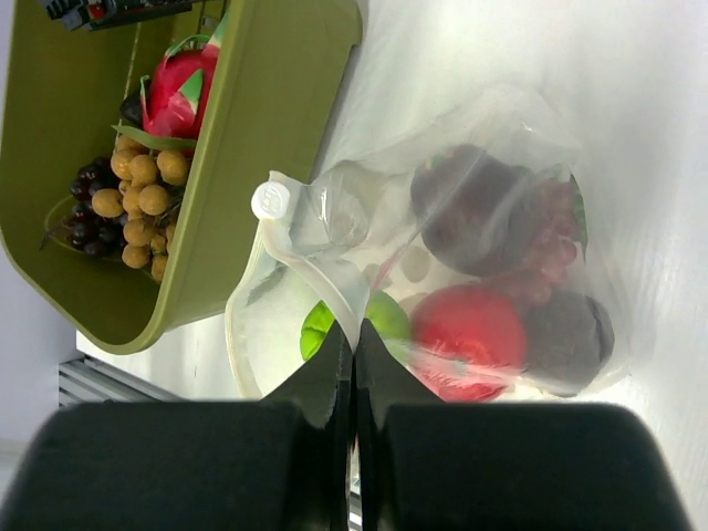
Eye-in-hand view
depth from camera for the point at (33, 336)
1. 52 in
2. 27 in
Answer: 2.
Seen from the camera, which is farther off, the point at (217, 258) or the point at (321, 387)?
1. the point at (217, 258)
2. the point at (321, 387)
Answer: 1.
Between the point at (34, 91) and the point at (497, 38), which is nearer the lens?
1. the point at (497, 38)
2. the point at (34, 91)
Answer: 1.
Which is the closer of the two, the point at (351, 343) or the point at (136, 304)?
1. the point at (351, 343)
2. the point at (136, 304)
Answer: 1.
